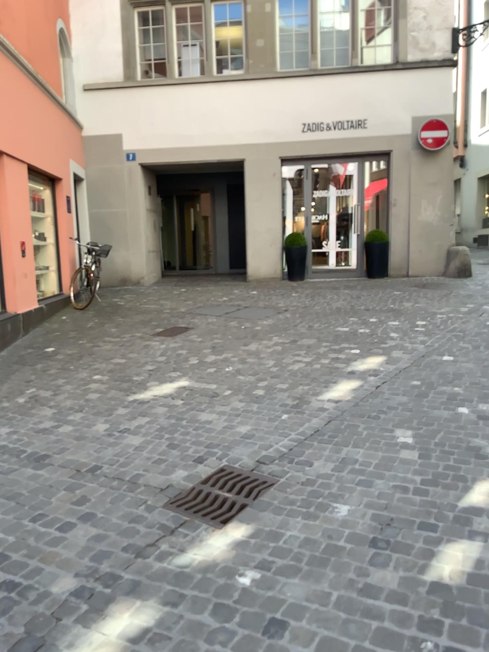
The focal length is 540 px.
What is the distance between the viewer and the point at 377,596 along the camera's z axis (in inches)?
76.6

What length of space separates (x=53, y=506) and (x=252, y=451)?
1.16m

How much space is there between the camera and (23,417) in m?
4.03

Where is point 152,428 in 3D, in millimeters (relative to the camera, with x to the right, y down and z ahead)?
(-632, 708, 3678)

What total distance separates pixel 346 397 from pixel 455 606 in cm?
224

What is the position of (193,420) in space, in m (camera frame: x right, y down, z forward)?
(-0.36, 0.67, 3.78)

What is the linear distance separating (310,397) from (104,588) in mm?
2329

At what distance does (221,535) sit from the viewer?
95.0 inches

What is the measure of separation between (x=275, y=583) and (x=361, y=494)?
0.79 m

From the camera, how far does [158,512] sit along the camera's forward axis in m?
2.64

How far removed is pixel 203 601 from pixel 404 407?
2.25 m

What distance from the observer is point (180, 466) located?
312 centimetres

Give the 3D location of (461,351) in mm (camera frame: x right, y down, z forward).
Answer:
(1979, 252, 4953)

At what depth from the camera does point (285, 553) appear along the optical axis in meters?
2.25

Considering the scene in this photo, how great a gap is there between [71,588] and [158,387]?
248 centimetres

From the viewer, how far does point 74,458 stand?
3.27 meters

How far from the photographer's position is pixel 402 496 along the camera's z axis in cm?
263

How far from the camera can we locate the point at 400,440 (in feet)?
10.7
